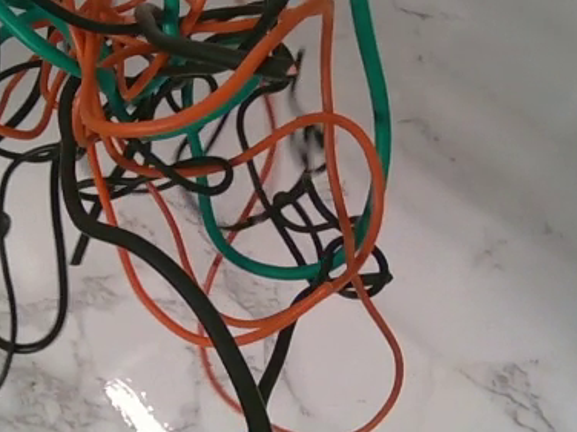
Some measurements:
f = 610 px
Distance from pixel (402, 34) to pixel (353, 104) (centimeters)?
3.0 cm
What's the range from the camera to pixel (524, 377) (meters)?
0.190 m
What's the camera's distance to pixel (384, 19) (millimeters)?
225 mm
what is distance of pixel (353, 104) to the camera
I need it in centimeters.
22.3 cm
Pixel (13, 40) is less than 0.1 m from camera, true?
No
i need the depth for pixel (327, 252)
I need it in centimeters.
20.8 cm
